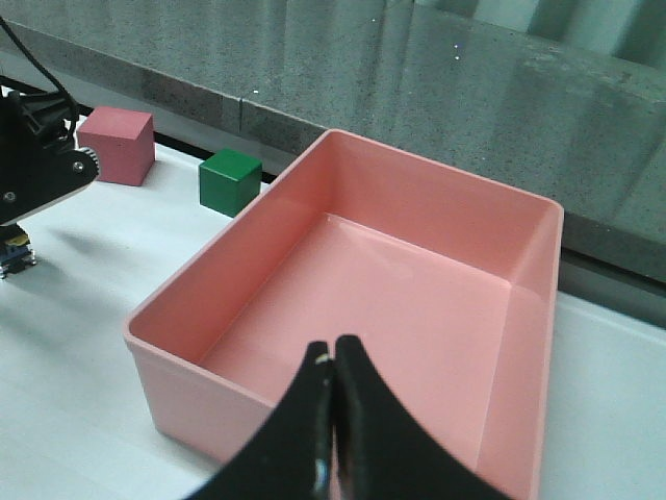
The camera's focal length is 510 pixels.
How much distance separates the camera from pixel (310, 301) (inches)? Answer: 18.3
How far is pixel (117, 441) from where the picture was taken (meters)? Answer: 0.344
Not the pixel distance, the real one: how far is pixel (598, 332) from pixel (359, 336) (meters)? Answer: 0.244
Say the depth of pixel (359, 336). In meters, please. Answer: 0.443
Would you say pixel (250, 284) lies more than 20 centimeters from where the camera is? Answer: Yep
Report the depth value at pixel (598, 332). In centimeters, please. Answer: 50.3
